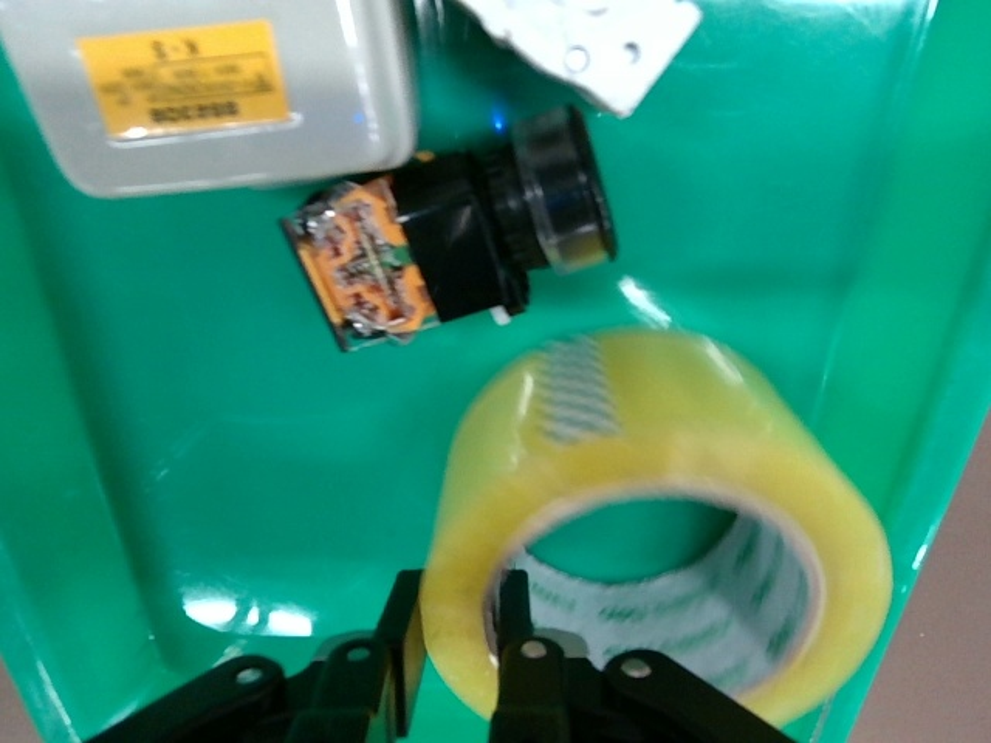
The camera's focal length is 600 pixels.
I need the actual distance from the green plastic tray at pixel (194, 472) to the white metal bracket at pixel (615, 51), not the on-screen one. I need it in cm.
16.3 centimeters.
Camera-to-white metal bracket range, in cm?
10.3 centimeters.
